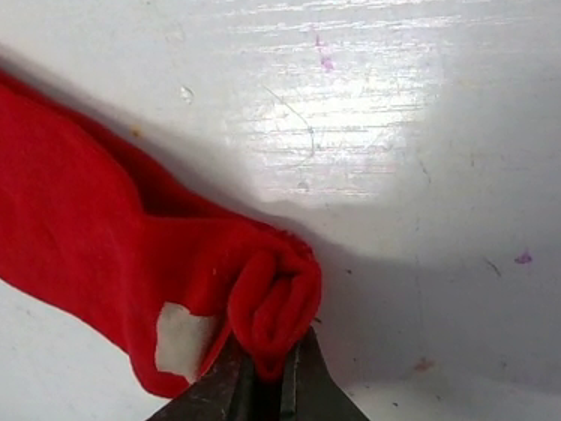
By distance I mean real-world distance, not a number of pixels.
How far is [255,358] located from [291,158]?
0.147 ft

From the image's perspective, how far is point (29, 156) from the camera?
16.5 centimetres

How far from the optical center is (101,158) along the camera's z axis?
152 millimetres

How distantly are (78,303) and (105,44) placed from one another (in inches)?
3.31

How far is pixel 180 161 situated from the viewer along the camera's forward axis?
150mm

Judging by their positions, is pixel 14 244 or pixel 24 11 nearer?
pixel 24 11

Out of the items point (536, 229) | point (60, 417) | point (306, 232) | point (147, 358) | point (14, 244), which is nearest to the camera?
point (536, 229)

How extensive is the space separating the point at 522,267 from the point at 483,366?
0.03m

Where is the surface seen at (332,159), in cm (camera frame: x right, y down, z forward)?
(1.1, -1.1, 12.7)

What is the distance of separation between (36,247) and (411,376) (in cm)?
12.0

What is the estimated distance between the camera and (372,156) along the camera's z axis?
12.2 cm

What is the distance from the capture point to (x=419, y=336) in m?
0.14

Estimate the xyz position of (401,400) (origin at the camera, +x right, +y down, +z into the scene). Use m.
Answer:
(0.032, 0.051, 0.152)

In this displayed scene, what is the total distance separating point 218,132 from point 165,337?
5.6 cm

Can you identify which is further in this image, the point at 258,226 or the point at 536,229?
the point at 258,226

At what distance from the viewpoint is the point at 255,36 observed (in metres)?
0.12

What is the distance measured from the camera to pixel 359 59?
0.11m

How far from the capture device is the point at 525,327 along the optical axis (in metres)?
0.12

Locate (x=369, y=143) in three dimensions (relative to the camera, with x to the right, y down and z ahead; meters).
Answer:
(0.018, -0.013, 0.121)

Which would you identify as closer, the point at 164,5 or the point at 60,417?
the point at 164,5

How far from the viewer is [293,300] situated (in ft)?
0.45

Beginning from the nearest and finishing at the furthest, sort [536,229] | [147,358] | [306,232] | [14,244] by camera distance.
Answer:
[536,229] < [306,232] < [147,358] < [14,244]

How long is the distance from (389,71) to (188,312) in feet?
0.26
